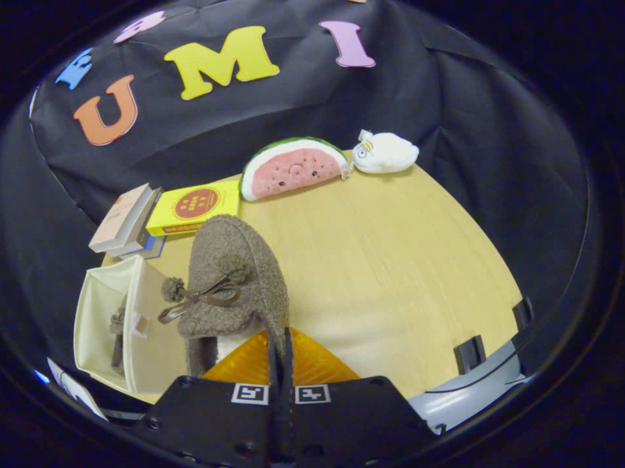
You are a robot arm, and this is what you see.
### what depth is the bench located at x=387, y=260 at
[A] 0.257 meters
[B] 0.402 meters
[B]

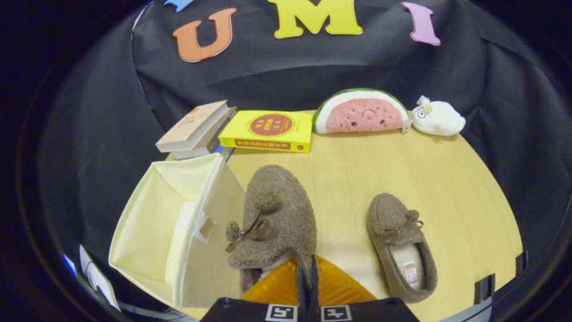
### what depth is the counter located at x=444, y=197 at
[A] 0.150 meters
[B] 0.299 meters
[B]

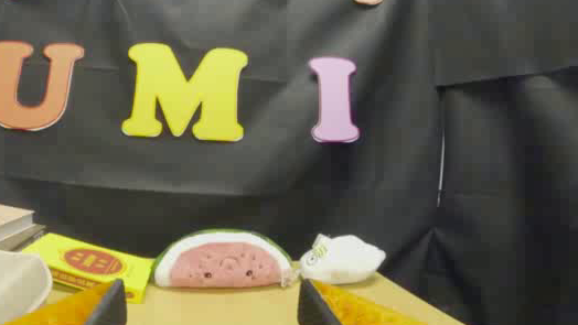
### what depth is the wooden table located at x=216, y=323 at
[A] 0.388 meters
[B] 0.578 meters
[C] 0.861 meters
[B]

